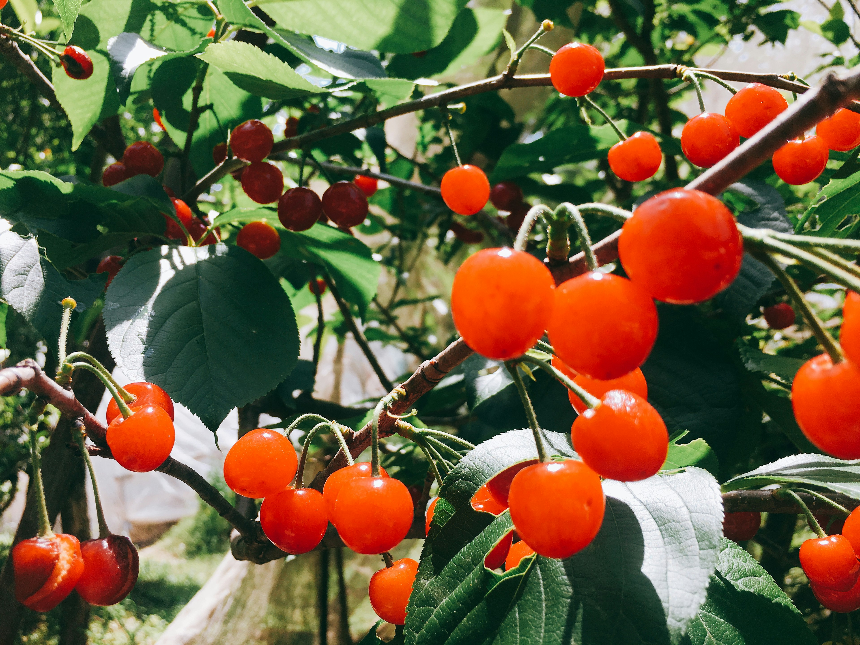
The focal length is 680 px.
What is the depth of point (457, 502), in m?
0.176
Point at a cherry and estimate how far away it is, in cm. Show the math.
Pixel: (681, 247)
Opposite edges: (619, 252), (741, 241)
Size in pixels = √((741 − 619)² + (252 − 241)²) = 122 px
Actual size ≈ 1.9 cm
Distance from the camera = focal length × actual size ÷ size in pixels = 680 × 1.9 ÷ 122 = 10.6 cm
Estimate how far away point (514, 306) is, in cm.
11.1
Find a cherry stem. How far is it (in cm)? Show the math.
Pixel: (527, 407)
Opposite edges: (512, 360), (544, 461)
Size in pixels = √((544 − 512)² + (461 − 360)²) = 106 px
Actual size ≈ 2.0 cm
Distance from the camera = focal length × actual size ÷ size in pixels = 680 × 2.0 ÷ 106 = 12.8 cm
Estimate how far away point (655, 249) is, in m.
0.107
